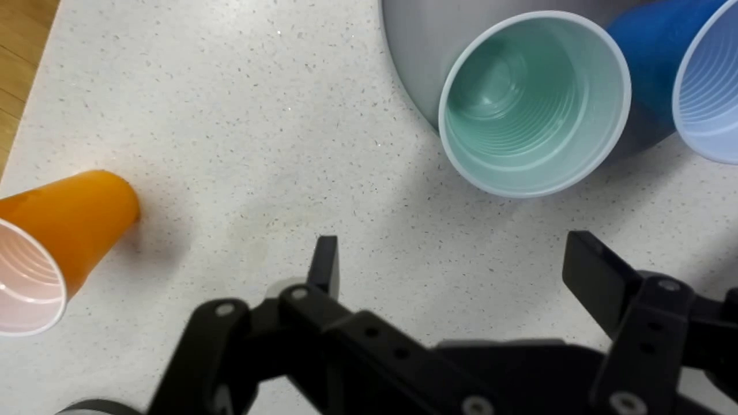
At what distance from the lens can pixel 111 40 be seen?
31.3 cm

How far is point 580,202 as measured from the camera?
360mm

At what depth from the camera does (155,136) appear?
1.124 ft

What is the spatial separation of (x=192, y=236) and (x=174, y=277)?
0.050 metres

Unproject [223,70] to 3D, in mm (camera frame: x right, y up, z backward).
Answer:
(-114, 101, -321)

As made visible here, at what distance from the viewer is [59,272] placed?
25.4cm

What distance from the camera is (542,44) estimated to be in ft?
0.827

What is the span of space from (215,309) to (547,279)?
352 millimetres

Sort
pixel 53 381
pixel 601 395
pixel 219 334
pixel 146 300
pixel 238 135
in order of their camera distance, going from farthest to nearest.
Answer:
pixel 53 381 → pixel 146 300 → pixel 238 135 → pixel 219 334 → pixel 601 395

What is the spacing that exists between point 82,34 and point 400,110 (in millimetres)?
243

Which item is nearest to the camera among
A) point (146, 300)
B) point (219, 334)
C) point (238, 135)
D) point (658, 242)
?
point (219, 334)

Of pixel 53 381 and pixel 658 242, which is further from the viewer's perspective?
pixel 53 381

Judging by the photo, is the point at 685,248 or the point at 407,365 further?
the point at 685,248

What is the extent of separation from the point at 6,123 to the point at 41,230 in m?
1.329

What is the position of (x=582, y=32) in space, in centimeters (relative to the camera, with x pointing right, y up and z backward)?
(10.0, 8.1, -20.0)

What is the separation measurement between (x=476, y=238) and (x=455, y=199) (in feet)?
0.143

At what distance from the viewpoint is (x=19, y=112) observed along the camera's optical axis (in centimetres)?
121.5

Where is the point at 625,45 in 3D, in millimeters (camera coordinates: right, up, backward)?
(158, 98, -264)

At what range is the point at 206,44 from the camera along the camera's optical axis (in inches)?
12.34

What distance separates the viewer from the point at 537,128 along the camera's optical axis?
273mm

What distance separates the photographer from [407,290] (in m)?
0.399

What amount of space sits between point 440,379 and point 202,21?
31.5 centimetres

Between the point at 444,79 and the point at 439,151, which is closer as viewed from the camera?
the point at 444,79
